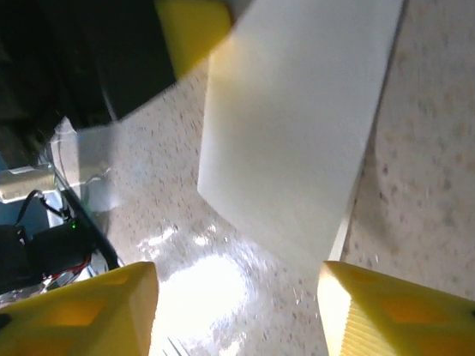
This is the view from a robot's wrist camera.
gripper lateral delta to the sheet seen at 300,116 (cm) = 2.7 right
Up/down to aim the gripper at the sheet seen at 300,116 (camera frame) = up
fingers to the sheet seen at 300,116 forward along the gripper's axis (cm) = 6.5
